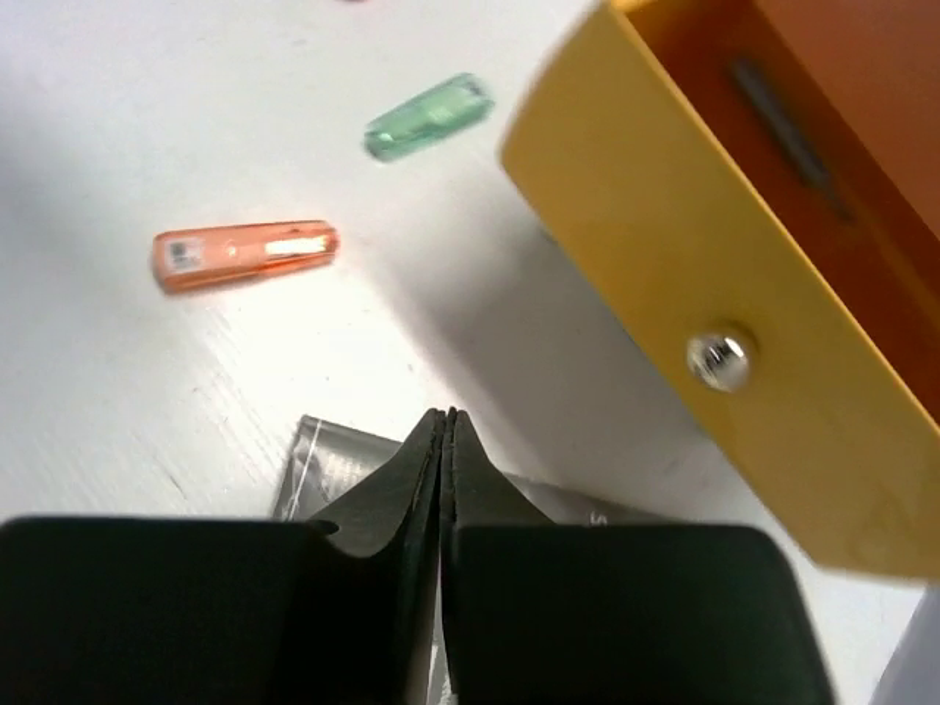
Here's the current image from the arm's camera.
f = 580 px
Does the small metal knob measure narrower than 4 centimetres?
yep
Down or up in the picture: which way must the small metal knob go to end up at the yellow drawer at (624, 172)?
up
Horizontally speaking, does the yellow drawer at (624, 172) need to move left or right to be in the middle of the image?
left
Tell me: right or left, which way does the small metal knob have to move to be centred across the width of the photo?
left
